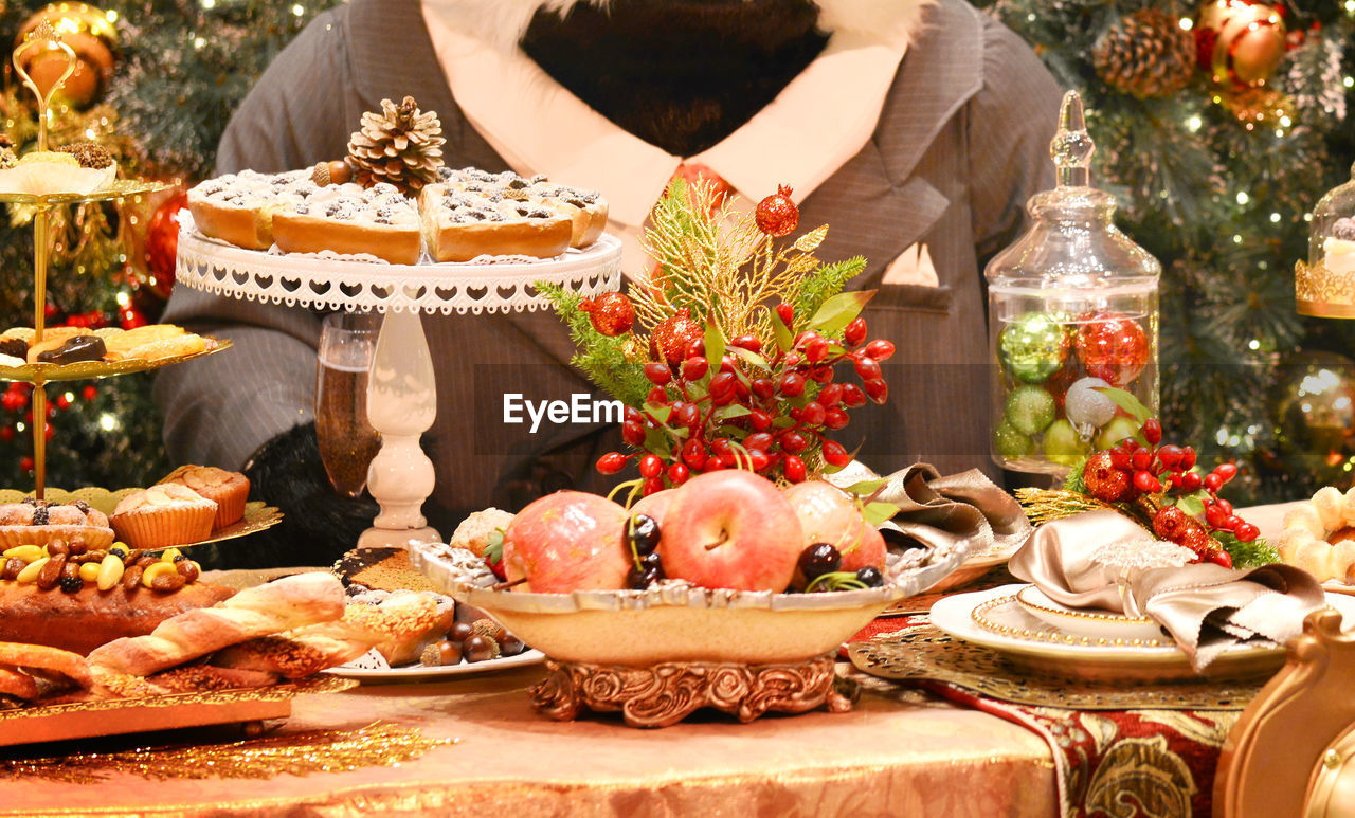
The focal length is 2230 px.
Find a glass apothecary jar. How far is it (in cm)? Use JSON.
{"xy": [1068, 321], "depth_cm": 174.1}
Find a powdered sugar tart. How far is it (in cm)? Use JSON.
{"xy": [396, 217], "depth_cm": 153.7}
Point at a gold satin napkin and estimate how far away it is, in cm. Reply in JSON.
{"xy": [1166, 591], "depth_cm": 120.7}
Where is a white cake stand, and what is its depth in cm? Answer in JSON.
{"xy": [396, 334], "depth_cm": 156.5}
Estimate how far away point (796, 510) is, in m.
1.186
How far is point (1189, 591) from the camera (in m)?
1.195
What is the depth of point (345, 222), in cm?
150.6
